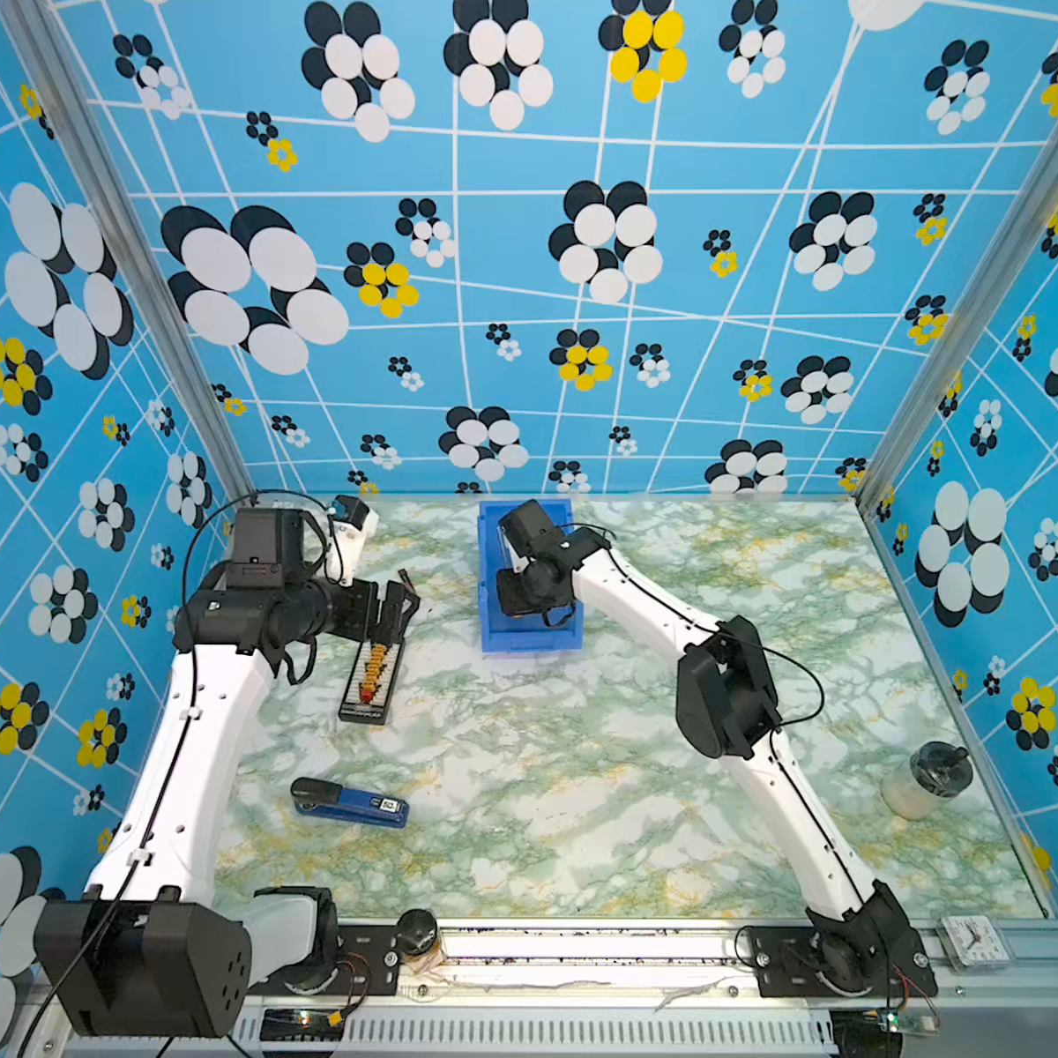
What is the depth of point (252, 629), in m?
0.507
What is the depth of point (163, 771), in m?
0.438
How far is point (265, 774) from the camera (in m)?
0.896
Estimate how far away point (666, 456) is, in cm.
119.8
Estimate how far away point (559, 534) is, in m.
0.848
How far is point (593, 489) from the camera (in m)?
1.268
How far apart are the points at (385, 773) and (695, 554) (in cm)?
63.1
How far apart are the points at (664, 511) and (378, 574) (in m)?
0.532
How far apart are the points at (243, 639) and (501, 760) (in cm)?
50.0
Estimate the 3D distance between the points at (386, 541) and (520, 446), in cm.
29.8
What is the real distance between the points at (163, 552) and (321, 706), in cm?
34.7
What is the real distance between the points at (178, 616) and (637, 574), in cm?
46.2
